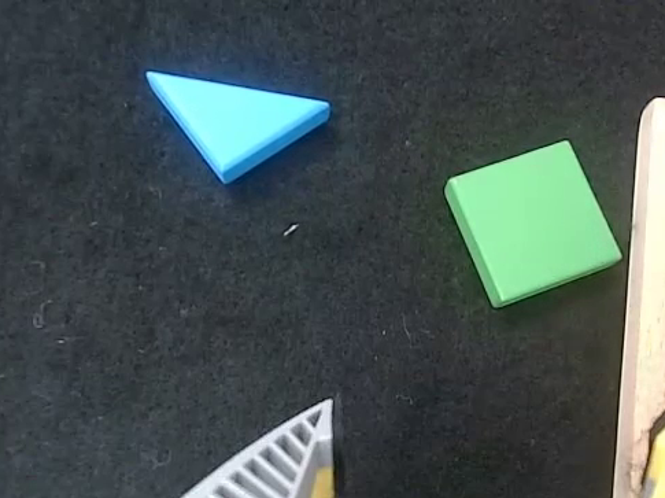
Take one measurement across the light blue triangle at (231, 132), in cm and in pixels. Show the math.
Real size ≈ 2.6 cm
Opposite edges: (223, 181), (239, 86)
Apparent size = sqrt((239 - 223)^2 + (181 - 86)^2) = 96 px
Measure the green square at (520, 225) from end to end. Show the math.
Real size ≈ 3.6 cm
Opposite edges: (466, 248), (595, 196)
Apparent size = sqrt((595 - 466)^2 + (248 - 196)^2) = 139 px
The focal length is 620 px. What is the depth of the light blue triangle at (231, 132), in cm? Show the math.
Distance from the camera = focal length * real size / apparent size = 620 * 2.6 / 96 = 16.8 cm
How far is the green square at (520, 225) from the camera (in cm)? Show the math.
Distance from the camera = focal length * real size / apparent size = 620 * 3.6 / 139 = 16.1 cm
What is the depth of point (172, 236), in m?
0.160
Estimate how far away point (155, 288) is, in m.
0.157
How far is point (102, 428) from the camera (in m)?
0.150
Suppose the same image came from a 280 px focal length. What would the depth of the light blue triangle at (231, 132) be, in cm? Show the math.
Distance from the camera = focal length * real size / apparent size = 280 * 2.6 / 96 = 7.6 cm
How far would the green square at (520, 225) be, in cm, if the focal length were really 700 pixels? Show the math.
Distance from the camera = focal length * real size / apparent size = 700 * 3.6 / 139 = 18.1 cm
